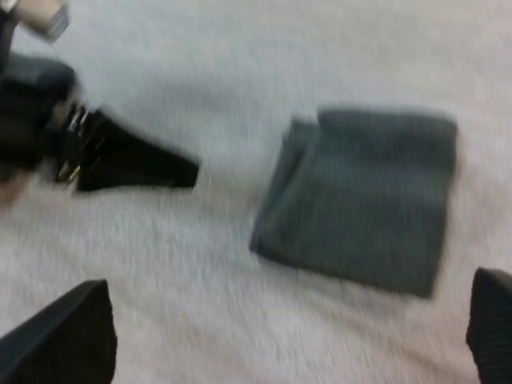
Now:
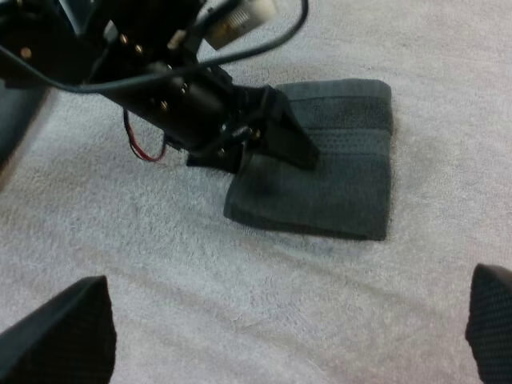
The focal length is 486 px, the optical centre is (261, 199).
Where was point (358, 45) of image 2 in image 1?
[418, 62]
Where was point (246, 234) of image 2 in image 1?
[276, 274]
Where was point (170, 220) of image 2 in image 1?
[192, 251]
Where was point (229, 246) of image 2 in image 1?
[255, 286]
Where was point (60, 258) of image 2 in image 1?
[72, 280]
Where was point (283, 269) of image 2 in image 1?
[316, 320]
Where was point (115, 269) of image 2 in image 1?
[130, 299]
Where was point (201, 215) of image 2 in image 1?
[226, 248]
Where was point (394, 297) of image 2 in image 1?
[443, 369]
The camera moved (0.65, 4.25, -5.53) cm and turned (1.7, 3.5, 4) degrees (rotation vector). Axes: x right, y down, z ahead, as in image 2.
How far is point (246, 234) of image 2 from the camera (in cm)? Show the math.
In image 1: (276, 274)
Lens distortion: small
Without the rotation = (276, 274) rotated by (-1.7, -3.5, -4) degrees = (252, 289)
Parallax in y = 289 - 234 = 55 px
Pixels from centre = 289 - 199 = 90 px
Depth = (focal length * move down - pixels from centre * move ahead) / parallax = (486 * 4.25 - 90 * (-5.53)) / 55 = (2065.5 - (-497.7)) / 55 = 2563.2 / 55 = 46.6 cm
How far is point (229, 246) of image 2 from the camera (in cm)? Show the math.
In image 1: (255, 286)
Lens distortion: small
Without the rotation = (255, 286) rotated by (-1.7, -3.5, -4) degrees = (232, 302)
Parallax in y = 302 - 246 = 56 px
Pixels from centre = 302 - 199 = 103 px
Depth = (focal length * move down - pixels from centre * move ahead) / parallax = (486 * 4.25 - 103 * (-5.53)) / 56 = (2065.5 - (-569.59)) / 56 = 2635.09 / 56 = 47.1 cm
